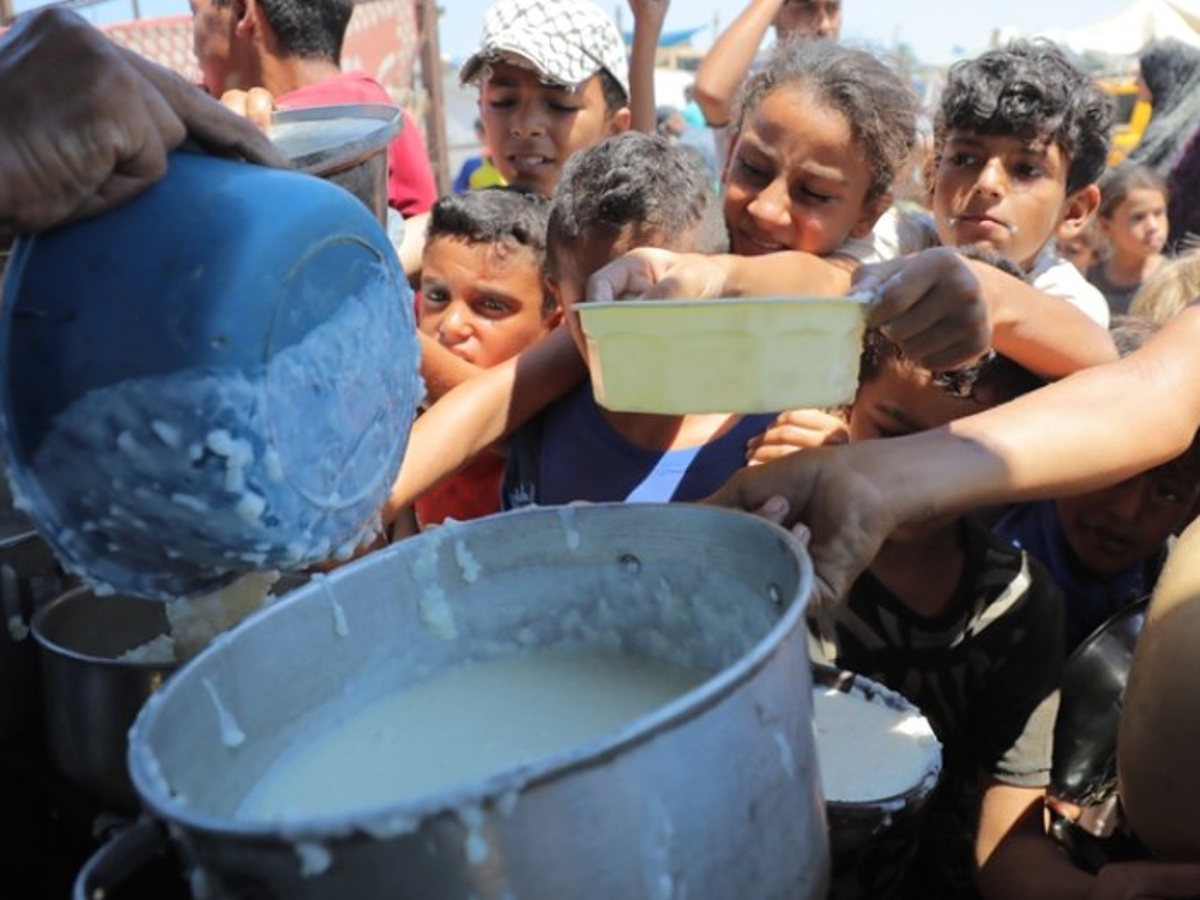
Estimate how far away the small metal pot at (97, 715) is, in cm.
103.9
